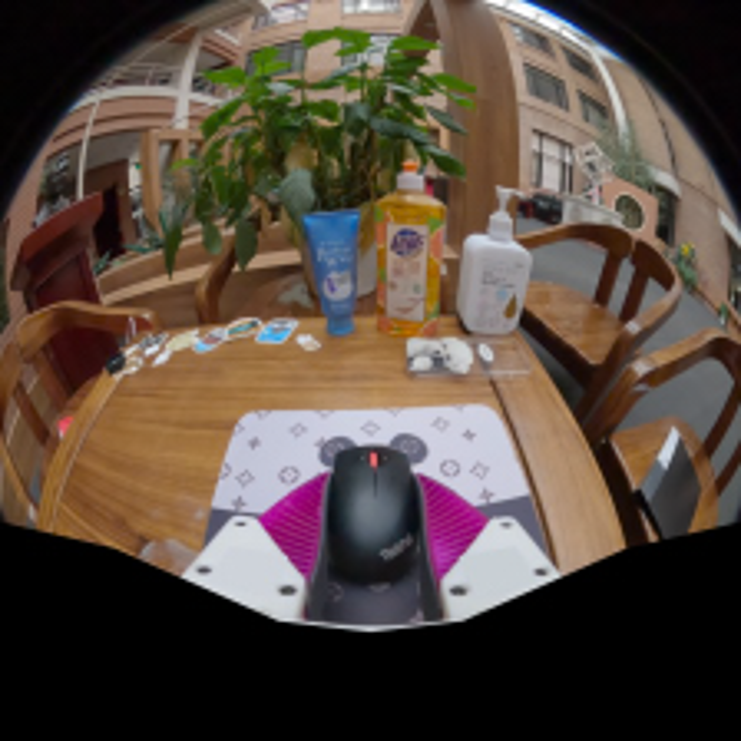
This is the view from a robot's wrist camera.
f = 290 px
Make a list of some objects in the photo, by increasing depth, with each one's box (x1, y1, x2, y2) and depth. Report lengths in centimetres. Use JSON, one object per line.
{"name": "patterned mouse pad", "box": [205, 404, 546, 625], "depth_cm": 23.4}
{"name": "orange dish soap bottle", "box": [374, 162, 447, 337], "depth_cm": 28.6}
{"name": "blue squeeze tube", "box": [304, 208, 361, 337], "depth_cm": 30.8}
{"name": "white pump bottle", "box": [457, 185, 533, 334], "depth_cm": 31.5}
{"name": "sticker", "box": [298, 334, 321, 351], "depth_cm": 37.5}
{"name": "sticker", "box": [255, 318, 298, 344], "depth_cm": 39.9}
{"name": "sticker", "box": [165, 331, 198, 351], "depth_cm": 40.0}
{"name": "sticker", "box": [192, 327, 228, 354], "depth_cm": 40.0}
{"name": "sticker", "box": [228, 318, 261, 341], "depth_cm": 41.2}
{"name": "wooden chair", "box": [516, 225, 681, 423], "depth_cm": 71.0}

